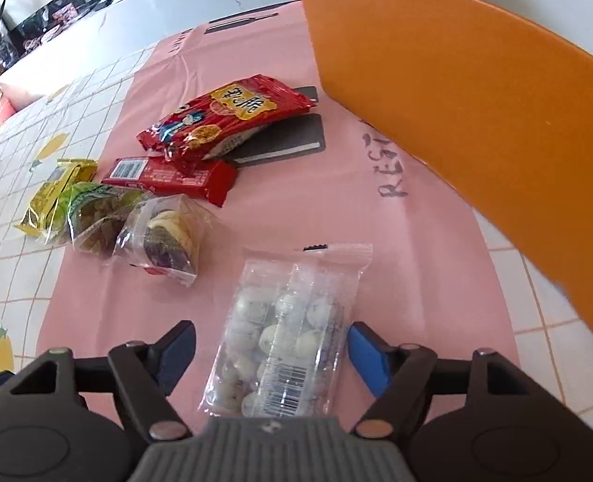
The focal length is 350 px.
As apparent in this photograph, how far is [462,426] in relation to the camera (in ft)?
0.175

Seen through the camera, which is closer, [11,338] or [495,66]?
[495,66]

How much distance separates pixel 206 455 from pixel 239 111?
23.0cm

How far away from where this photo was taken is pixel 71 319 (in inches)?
7.93

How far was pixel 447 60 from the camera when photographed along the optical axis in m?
0.135

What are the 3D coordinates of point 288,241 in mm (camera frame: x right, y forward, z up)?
(-5, 200, 0)

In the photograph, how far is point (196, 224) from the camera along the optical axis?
0.201 meters

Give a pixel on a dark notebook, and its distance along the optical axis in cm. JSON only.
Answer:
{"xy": [287, 140], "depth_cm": 24.5}

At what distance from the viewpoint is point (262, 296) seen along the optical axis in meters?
0.147

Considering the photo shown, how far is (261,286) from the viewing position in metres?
0.151

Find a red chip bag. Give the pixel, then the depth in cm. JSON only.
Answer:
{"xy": [226, 116], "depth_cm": 23.5}

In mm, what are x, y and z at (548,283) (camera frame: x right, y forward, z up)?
(134, 150, -22)

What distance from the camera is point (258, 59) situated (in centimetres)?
31.8

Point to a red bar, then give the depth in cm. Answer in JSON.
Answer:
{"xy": [174, 177], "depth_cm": 22.8}

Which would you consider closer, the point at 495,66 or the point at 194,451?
the point at 194,451

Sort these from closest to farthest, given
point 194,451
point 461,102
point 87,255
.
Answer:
point 194,451 < point 461,102 < point 87,255

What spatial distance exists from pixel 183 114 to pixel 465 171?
7.96 inches

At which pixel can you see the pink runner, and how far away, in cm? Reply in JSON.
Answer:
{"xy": [395, 249], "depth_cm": 18.3}

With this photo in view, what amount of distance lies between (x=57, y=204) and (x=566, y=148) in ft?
1.090

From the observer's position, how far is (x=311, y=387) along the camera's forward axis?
12.9 centimetres

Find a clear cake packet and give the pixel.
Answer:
(165, 238)

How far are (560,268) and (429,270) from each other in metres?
0.072
